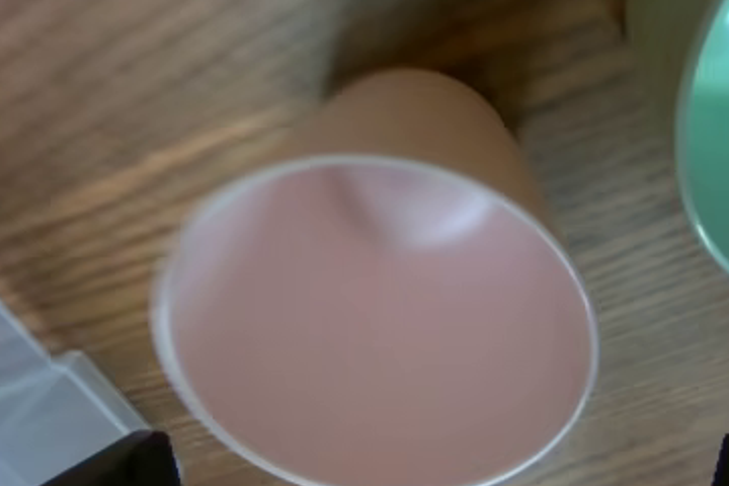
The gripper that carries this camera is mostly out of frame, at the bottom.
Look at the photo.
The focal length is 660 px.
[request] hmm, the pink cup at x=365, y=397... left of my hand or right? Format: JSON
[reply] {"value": "left"}
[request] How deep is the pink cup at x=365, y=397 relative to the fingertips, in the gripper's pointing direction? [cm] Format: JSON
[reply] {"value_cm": 5}
